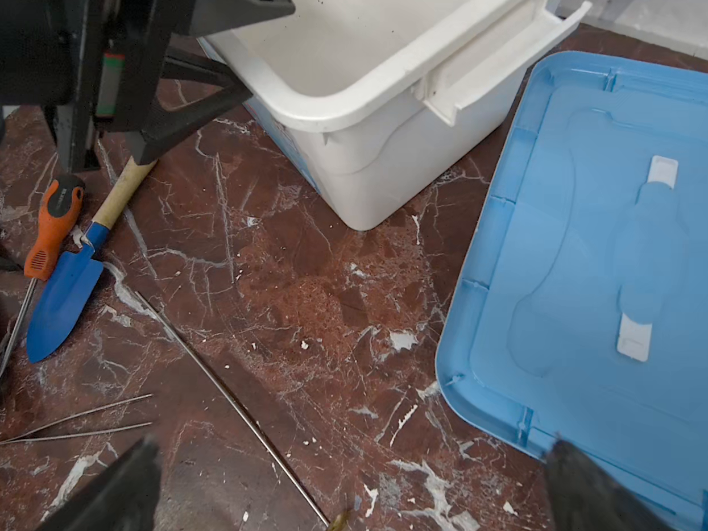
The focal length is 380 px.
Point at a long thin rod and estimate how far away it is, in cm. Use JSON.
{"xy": [170, 330], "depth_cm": 32.9}
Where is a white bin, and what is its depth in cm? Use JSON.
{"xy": [348, 108], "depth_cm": 18.1}
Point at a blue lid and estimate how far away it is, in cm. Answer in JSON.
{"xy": [663, 326], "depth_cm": 27.0}
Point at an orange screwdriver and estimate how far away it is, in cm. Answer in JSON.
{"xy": [60, 207], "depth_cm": 37.3}
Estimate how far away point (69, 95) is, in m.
0.14
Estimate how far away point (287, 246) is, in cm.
34.7
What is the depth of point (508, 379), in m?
0.27
